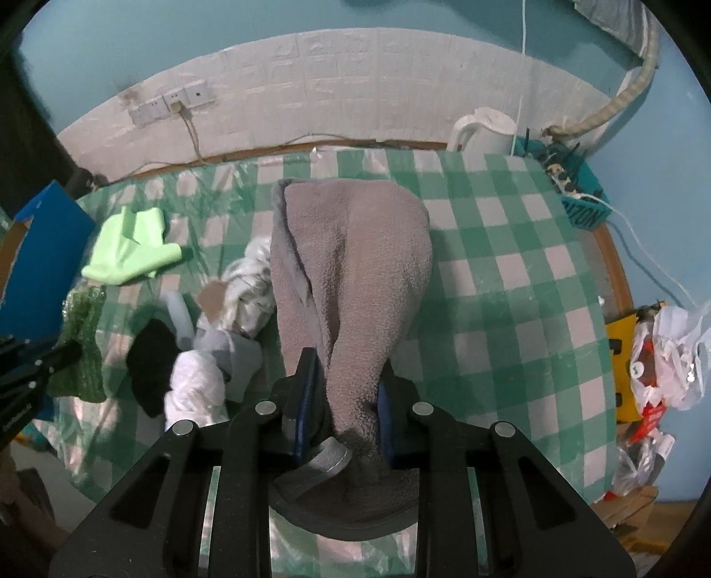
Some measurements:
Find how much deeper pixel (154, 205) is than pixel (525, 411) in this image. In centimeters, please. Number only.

9.6

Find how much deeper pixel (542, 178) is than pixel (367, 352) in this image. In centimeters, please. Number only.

14.4

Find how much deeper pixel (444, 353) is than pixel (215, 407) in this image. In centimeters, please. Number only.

6.1

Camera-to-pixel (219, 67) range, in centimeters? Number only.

51.6

